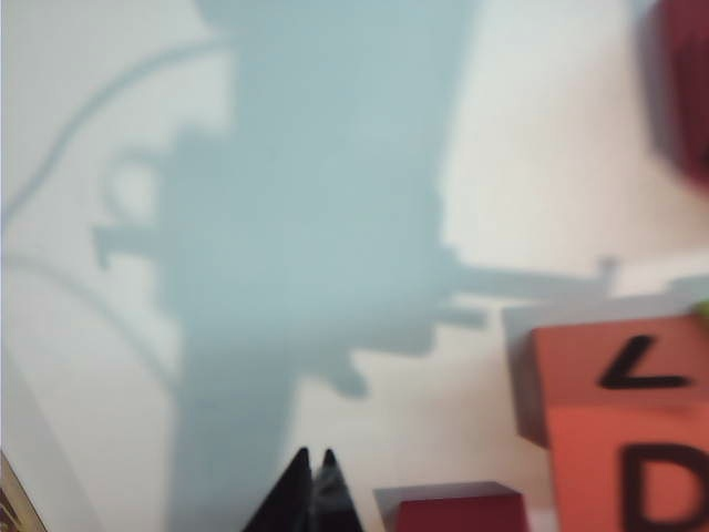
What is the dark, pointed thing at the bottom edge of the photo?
The gripper's tips
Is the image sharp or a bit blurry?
The image is a bit blurry, with soft edges on most things.
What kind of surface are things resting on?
They are resting on a plain, whitish surface.
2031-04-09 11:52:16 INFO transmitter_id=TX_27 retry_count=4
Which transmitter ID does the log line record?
The log line records the transmitter ID TX_27.
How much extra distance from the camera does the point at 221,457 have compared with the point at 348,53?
7.6 cm
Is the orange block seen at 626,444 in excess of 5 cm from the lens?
Yes
